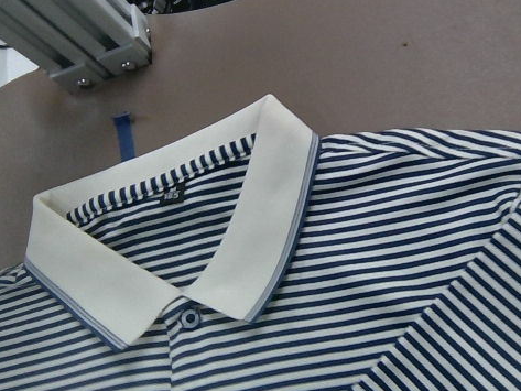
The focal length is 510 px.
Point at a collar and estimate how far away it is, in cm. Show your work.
Location: (167, 247)
Opposite edges: (56, 295), (308, 187)
Apparent size = sqrt((308 - 56)^2 + (295 - 187)^2) = 274 px
Real size: about 15.8 cm
Depth = focal length * real size / apparent size = 510 * 15.8 / 274 = 29.4 cm
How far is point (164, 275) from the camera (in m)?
0.291
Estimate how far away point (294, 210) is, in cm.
27.7
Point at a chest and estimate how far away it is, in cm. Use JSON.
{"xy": [300, 368], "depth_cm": 25.7}
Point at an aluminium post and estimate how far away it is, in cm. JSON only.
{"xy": [57, 17], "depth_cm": 28.6}
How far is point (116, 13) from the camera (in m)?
0.300
